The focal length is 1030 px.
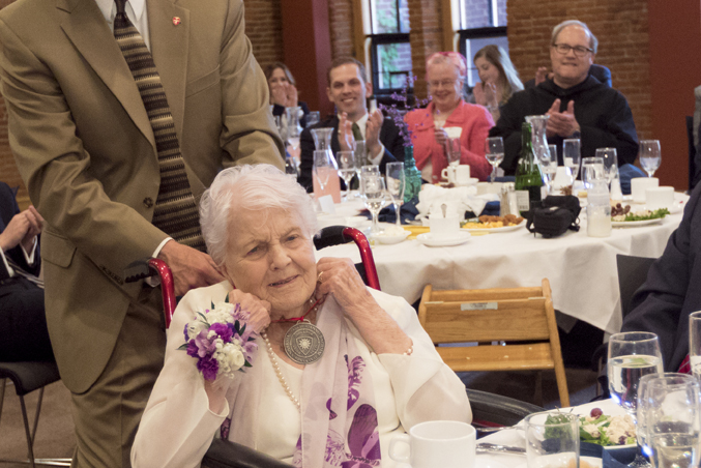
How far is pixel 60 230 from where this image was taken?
2348 millimetres

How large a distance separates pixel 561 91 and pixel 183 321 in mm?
4373

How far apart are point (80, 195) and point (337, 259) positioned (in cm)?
59

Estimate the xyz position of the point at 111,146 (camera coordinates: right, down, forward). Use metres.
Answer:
(-0.56, -0.20, 2.38)

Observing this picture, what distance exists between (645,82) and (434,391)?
8628mm

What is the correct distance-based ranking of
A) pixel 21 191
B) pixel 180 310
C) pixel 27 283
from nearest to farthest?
pixel 180 310 < pixel 27 283 < pixel 21 191

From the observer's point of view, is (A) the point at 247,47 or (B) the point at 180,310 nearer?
(B) the point at 180,310

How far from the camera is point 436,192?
4.43m

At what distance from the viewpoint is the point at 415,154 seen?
5.77 m

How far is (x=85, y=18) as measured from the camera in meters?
2.35

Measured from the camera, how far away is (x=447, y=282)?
3.78 meters

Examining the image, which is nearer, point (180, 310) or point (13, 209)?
point (180, 310)

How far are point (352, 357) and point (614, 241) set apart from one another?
6.53 ft

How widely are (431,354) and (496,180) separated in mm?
3037

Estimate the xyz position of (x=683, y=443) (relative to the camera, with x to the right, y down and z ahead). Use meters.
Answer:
(0.41, 0.26, 1.28)

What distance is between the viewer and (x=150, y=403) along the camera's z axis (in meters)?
1.96

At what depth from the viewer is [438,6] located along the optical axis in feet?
39.9

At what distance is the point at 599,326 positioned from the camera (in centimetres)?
379

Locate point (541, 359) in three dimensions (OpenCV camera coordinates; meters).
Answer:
(0.64, 0.42, 3.44)

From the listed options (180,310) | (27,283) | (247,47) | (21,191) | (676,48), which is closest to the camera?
(180,310)

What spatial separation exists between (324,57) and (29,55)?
1077 cm

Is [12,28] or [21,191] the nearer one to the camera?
[12,28]

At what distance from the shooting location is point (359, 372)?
2094 mm
